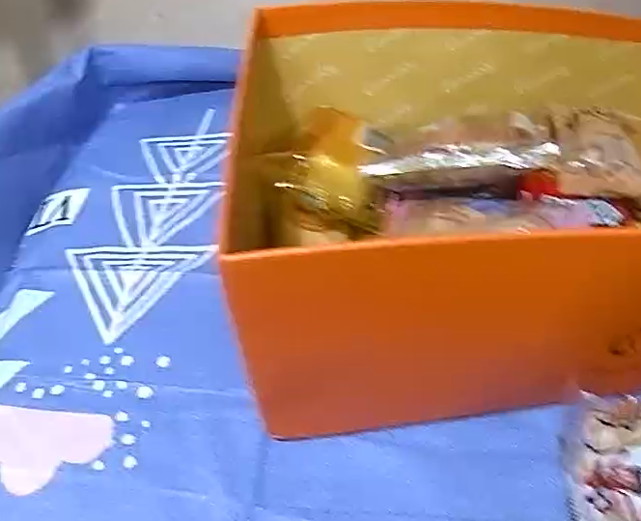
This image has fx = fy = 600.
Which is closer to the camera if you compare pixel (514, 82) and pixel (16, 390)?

pixel (16, 390)

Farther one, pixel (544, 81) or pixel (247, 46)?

pixel (544, 81)

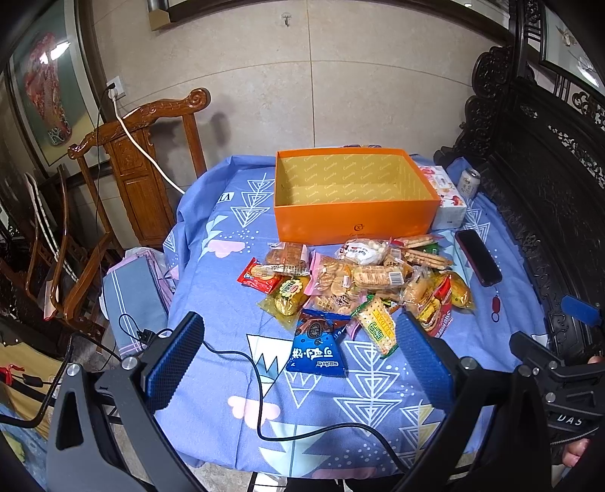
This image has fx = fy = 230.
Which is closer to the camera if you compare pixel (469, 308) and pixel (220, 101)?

pixel (469, 308)

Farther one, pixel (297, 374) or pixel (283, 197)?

pixel (283, 197)

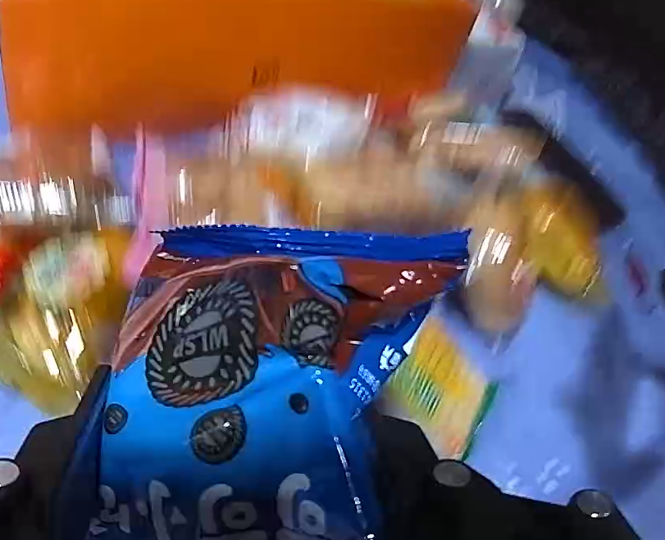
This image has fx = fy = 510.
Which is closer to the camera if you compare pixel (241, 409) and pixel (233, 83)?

pixel (241, 409)

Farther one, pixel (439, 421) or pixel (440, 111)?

pixel (440, 111)

